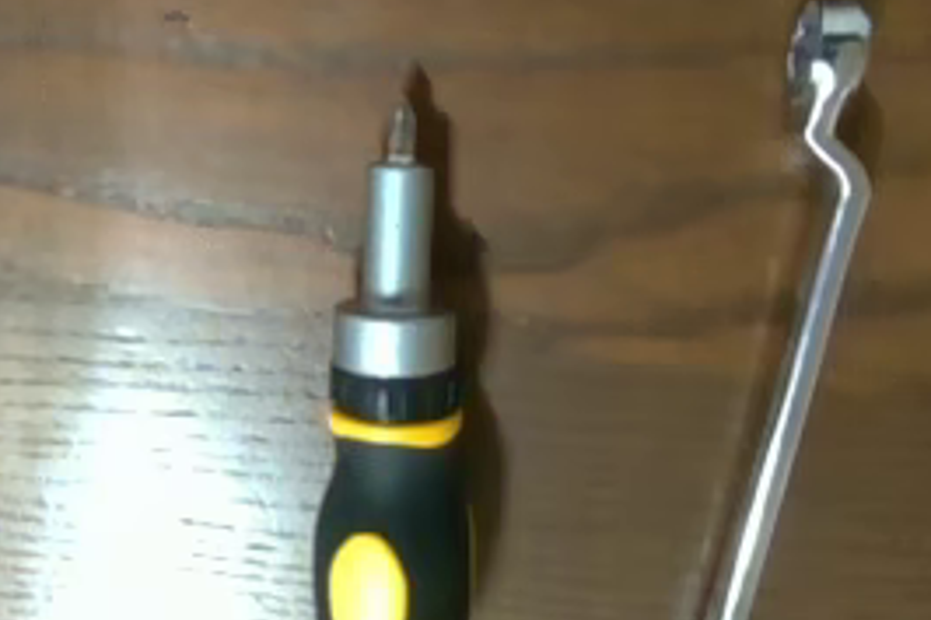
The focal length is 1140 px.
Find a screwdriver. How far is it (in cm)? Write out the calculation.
Location: (393, 548)
Endpoints: (330, 422), (460, 422)
Size in pixels = 460 − 330 = 130 px
Real size ≈ 2.3 cm
Depth = focal length × real size / size in pixels = 1140 × 2.3 / 130 = 20.2 cm
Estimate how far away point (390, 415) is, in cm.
19.9
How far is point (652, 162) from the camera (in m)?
0.207
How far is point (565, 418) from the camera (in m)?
0.224
